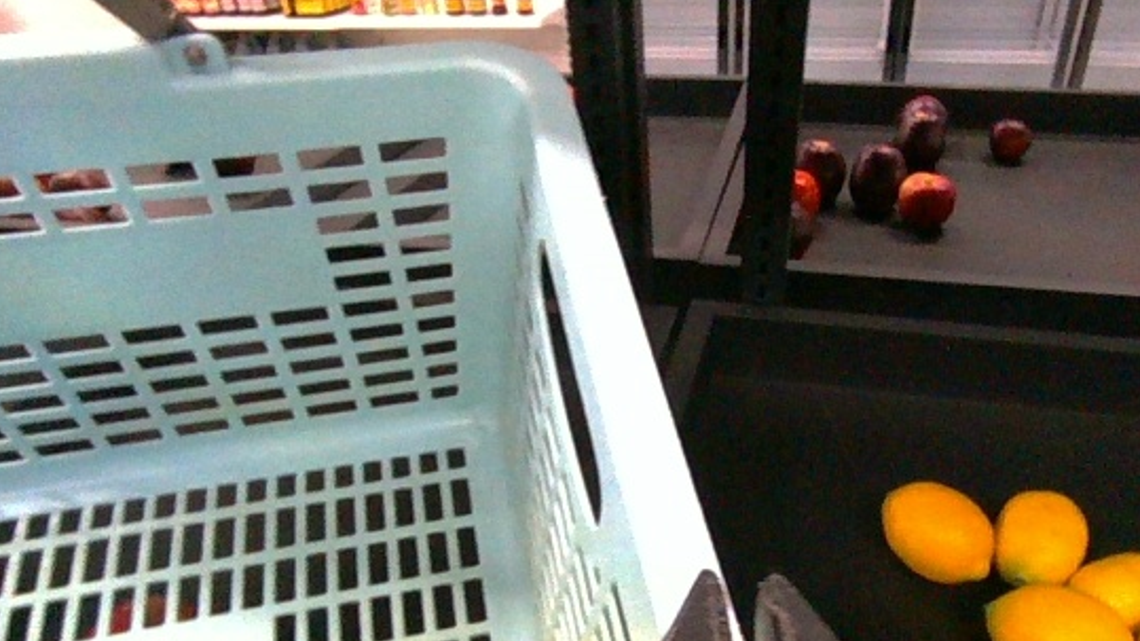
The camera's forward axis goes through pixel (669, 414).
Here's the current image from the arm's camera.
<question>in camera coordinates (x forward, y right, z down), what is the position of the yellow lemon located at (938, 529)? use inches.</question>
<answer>[24.5, 7.9, 3.4]</answer>
